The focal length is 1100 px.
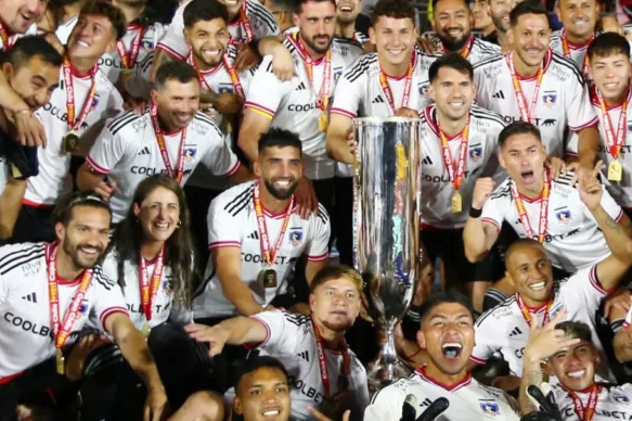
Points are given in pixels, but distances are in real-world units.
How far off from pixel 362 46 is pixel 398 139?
2414 millimetres

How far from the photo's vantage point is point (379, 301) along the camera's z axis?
13.5ft

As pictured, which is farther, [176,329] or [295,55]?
[295,55]

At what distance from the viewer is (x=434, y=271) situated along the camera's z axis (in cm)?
574

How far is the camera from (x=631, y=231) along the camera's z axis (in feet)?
16.7

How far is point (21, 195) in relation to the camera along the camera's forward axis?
4888 mm

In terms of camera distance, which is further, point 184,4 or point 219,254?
point 184,4

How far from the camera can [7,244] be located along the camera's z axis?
4715mm

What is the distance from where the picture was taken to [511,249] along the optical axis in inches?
186

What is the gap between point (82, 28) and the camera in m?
5.35

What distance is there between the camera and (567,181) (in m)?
5.14

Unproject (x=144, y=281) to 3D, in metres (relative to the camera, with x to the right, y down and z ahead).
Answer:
(-0.69, 0.29, 4.49)

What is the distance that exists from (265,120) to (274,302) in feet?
3.30

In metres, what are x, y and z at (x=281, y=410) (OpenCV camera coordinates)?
(-0.11, 0.66, 3.66)

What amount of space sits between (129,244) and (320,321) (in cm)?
85

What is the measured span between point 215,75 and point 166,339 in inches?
69.5

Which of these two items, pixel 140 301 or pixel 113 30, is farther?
pixel 113 30

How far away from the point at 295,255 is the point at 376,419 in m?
1.28

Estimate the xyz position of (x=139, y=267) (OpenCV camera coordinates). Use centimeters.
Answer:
(-71, 23, 448)

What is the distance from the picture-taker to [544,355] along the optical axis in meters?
3.91

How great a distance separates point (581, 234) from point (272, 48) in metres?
1.78
